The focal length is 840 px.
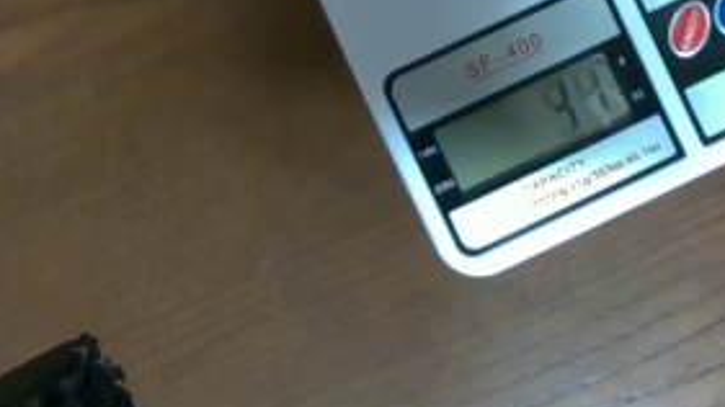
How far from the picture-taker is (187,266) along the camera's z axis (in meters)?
0.262

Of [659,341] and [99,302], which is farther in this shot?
[99,302]

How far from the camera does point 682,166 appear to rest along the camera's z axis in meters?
0.221

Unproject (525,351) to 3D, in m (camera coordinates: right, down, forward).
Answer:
(0.047, 0.043, 0.244)

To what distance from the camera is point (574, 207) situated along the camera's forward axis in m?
0.226

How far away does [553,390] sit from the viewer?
24.2cm

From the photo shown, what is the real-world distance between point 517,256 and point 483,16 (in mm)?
66

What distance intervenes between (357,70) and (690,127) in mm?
93

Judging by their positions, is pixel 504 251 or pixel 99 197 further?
pixel 99 197

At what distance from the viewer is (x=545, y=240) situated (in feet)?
0.746

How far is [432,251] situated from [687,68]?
0.090m

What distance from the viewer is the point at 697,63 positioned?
218 millimetres

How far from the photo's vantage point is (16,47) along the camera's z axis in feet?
0.895

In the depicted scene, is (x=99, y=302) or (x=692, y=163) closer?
(x=692, y=163)

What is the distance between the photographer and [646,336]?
237 mm

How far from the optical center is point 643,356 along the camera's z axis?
0.237 meters

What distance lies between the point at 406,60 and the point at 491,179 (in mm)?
40

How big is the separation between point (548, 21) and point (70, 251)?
0.513ft

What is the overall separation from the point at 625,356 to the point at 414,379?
0.061 m

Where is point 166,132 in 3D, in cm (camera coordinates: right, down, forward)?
(-5.8, -2.2, 26.4)

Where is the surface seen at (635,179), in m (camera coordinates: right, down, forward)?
(0.075, -0.006, 0.223)
